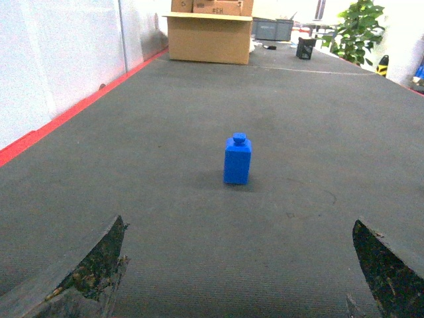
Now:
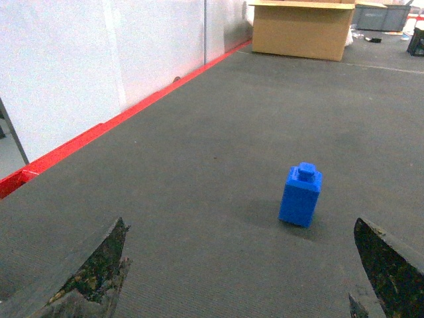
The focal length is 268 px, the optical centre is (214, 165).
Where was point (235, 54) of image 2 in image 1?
[154, 62]
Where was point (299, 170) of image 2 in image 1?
[234, 138]
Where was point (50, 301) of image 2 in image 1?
on the gripper
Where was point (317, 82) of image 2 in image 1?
[232, 82]
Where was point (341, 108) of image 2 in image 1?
[255, 100]
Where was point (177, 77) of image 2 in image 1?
[102, 85]
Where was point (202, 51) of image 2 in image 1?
[122, 59]
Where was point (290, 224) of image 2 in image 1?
[233, 184]
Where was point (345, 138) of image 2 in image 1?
[262, 121]
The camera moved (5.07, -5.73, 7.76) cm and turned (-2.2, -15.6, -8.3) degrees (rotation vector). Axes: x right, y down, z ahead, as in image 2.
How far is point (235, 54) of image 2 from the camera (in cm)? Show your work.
Match in image 1: (154, 62)
Lens distortion: small
With the camera's turn undone = (154, 62) rotated by (2.2, 15.6, 8.3) degrees = (244, 49)
Shift in x = 244 - 235 = 9 px, too small to triangulate
Depth ≈ 139.1 cm
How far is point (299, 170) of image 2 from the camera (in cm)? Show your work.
Match in image 1: (234, 138)
Lens distortion: small
With the camera's turn undone = (234, 138) rotated by (2.2, 15.6, 8.3) degrees = (316, 134)
Shift in y = 134 - 170 = -36 px
Pixels from centre = 134 - 165 = -31 px
Depth = (focal length * move down - pixels from centre * move ahead) / shift = (268 * (-5.73) - (-31) * 7.76) / (-36) = (-1535.64 - (-240.56)) / (-36) = -1295.08 / (-36) = 36.0 cm
